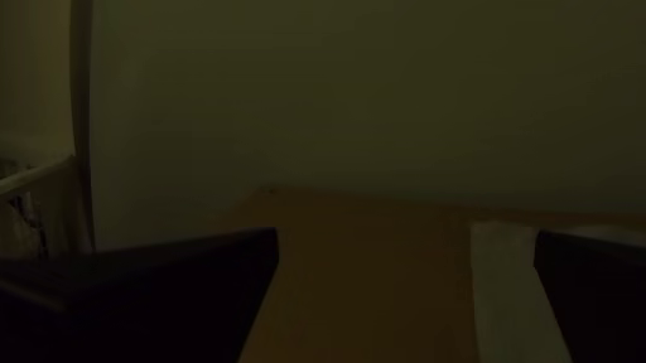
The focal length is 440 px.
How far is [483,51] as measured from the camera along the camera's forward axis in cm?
50.6

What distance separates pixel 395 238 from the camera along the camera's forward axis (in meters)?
0.453

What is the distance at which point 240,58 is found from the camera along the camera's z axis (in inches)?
23.27

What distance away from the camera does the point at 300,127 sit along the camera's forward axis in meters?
0.602

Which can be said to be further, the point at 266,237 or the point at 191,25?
the point at 191,25

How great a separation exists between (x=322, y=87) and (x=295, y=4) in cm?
11.8

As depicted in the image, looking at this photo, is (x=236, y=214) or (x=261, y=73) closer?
(x=236, y=214)

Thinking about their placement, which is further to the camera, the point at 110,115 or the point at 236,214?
the point at 110,115

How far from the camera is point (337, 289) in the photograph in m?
0.364

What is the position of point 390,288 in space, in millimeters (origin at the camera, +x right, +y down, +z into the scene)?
(55, 92, 362)

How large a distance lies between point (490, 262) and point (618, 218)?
0.242 m

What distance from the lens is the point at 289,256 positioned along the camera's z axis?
1.372 feet

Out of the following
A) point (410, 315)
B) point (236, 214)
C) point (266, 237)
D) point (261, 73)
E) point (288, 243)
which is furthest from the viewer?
point (261, 73)

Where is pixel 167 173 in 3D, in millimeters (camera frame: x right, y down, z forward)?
(-257, -8, 687)

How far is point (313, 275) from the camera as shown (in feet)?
1.264

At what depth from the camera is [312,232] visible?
0.470 m

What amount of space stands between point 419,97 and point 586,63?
0.749ft

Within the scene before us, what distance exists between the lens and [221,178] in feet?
2.168

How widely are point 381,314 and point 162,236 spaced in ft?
1.716

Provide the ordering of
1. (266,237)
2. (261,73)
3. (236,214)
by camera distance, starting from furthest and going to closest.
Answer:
(261,73) → (236,214) → (266,237)

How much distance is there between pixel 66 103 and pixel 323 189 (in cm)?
52.8

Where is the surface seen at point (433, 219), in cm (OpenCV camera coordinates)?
(12.7, 4.6, 49.9)

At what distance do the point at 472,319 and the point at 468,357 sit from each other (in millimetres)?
46
